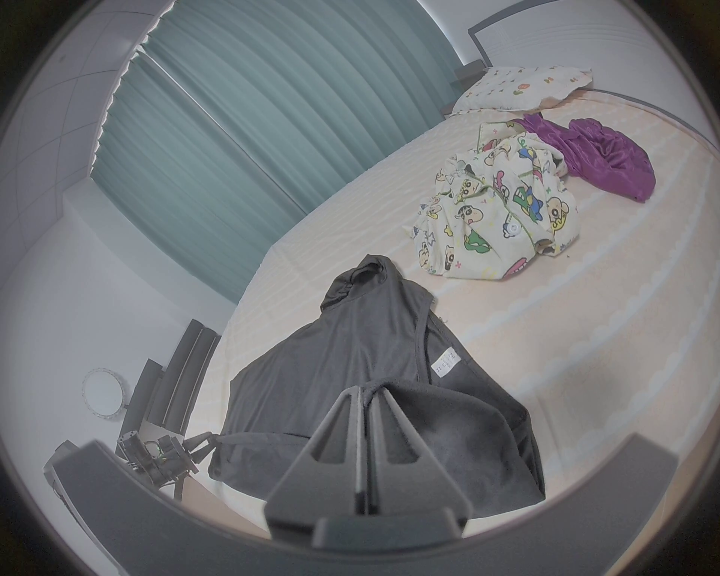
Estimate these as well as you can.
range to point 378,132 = 117.5 centimetres
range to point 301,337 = 39.1 centimetres
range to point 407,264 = 33.7 centimetres
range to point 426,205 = 36.9 centimetres
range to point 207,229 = 163.7 centimetres
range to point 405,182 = 57.9 centimetres
